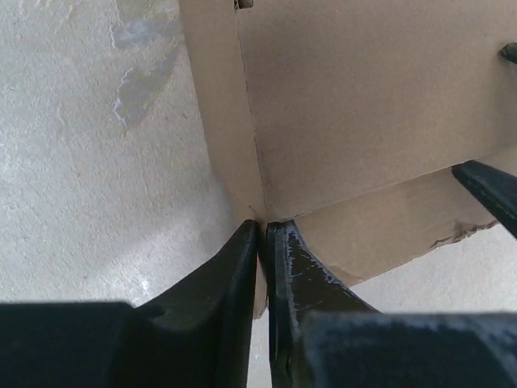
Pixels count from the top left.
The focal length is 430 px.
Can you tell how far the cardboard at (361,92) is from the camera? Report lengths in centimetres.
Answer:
12.9
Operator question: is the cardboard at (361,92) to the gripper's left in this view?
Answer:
No.
